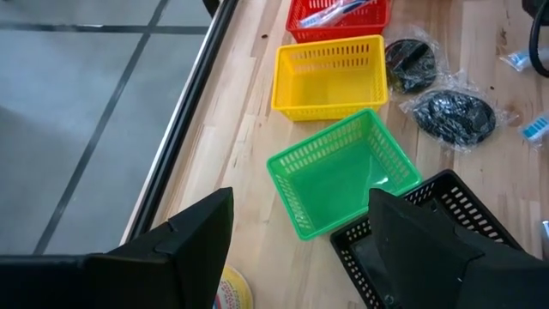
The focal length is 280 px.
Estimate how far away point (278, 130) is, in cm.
43.5
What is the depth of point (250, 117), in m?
0.46
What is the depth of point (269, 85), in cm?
47.1
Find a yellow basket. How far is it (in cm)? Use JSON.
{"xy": [330, 75], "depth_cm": 44.4}
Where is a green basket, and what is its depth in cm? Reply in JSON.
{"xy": [349, 160], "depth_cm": 38.7}
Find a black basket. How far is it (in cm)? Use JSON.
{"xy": [443, 190], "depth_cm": 31.9}
